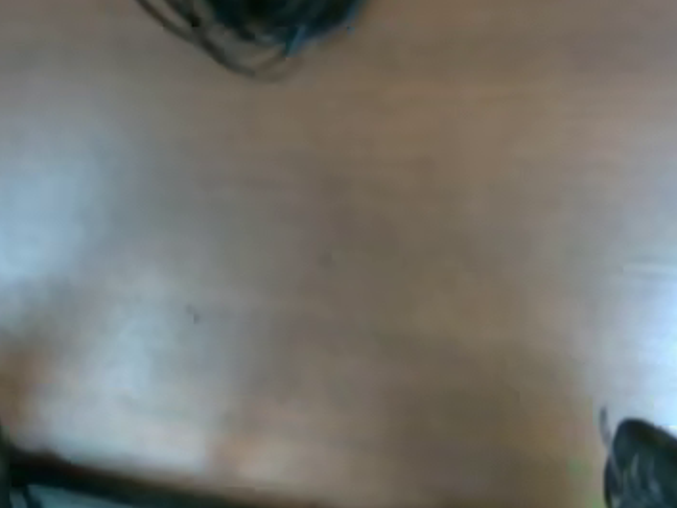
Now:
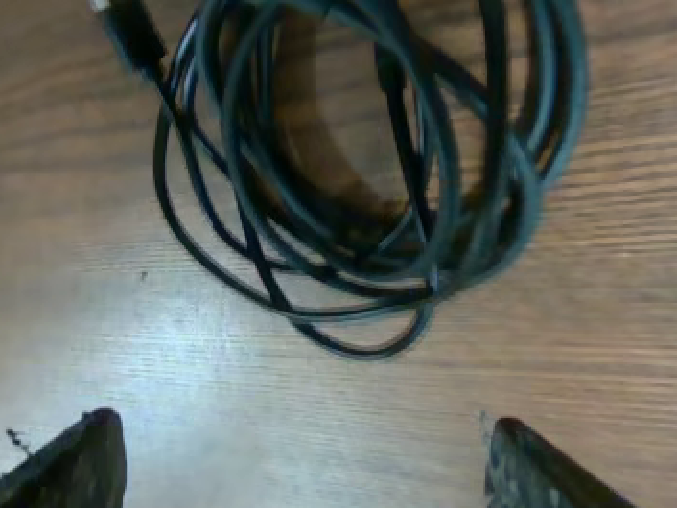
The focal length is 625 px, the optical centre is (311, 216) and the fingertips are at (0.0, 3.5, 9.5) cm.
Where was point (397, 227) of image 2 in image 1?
[287, 3]
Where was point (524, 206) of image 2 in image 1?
out of view
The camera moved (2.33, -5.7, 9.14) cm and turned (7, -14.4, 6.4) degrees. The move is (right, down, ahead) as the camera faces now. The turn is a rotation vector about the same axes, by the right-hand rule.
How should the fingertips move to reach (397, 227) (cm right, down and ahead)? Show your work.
In image 1: (287, 3)
Lens distortion: small
Without the rotation = (287, 3) rotated by (-7, 14.4, -6.4) degrees = (425, 78)
Parallax in y = 78 - 227 = -149 px
Pixels from centre = 78 - 216 = -138 px
Depth = (focal length * move down - pixels from centre * move ahead) / parallax = (625 * (-5.7) - (-138) * 9.14) / (-149) = (-3562.5 - (-1261.32)) / (-149) = -2301.18 / (-149) = 15.4 cm
Right of the camera = (x - centre x) * depth / focal length = (397 - 311) * 15.4 / 625 = 2.1 cm
Down from the camera = (y - centre y) * depth / focal length = (227 - 216) * 15.4 / 625 = 0.3 cm
From the fingertips = (right, down, depth) - fingertips = (2.1, 0.3, 15.4) - (0.0, 3.5, 9.5) = (2.1, -3.2, 5.9) cm
Between the fingers? no
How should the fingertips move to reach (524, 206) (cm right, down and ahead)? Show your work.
In image 1: out of view, so can't triangulate
Depth by eye: about 13.5 cm
Right of the camera = (x - centre x) * depth / focal length = (524 - 311) * 13.5 / 625 = 4.6 cm
Down from the camera = (y - centre y) * depth / focal length = (206 - 216) * 13.5 / 625 = -0.2 cm
From the fingertips = (right, down, depth) - fingertips = (4.6, -0.2, 13.5) - (0.0, 3.5, 9.5) = (4.6, -3.7, 4.0) cm
Between the fingers? no
